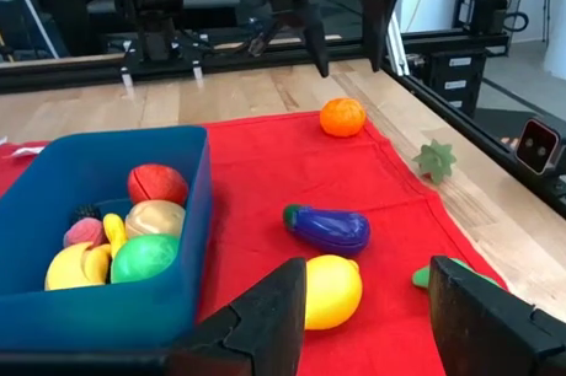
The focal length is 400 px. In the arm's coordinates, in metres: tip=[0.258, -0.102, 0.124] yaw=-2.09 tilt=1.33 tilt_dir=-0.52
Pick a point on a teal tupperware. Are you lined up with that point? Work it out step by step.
Teal tupperware: at (71, 321)
Spot straight below the gripper: below the picture
Offset right in the picture ≈ -0.149 m
Offset up in the picture ≈ 0.061 m
Picture right, in the arm's axes = (cos(yaw), sin(yaw)) = (cos(-2.09), sin(-2.09)) = (-0.496, -0.868)
Picture up, in the arm's axes = (-sin(yaw), cos(yaw)) = (0.868, -0.496)
Move = offset right × picture right + offset up × picture up = -0.149 × (-0.496, -0.868) + 0.061 × (0.868, -0.496) = (0.127, 0.099) m
New position = tip + move = (0.258, -0.102) + (0.127, 0.099) = (0.385, -0.003) m
Length of the move = √(0.127² + 0.099²) = 0.161 m
Lined up (within 0.02 m)? 0.161 ≥ 0.02, so no
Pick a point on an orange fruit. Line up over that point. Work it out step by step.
Orange fruit: at (341, 116)
Spot straight below the gripper: below the picture
Offset right in the picture ≈ -0.001 m
Offset up in the picture ≈ 0.354 m
Picture right, in the arm's axes = (cos(yaw), sin(yaw)) = (cos(-2.09), sin(-2.09)) = (-0.496, -0.868)
Picture up, in the arm's axes = (-sin(yaw), cos(yaw)) = (0.868, -0.496)
Move = offset right × picture right + offset up × picture up = -0.001 × (-0.496, -0.868) + 0.354 × (0.868, -0.496) = (0.308, -0.175) m
New position = tip + move = (0.258, -0.102) + (0.308, -0.175) = (0.566, -0.277) m
Length of the move = √(0.308² + (-0.175)²) = 0.354 m
Lined up already (within 0.02 m)? 0.354 ≥ 0.02, so no
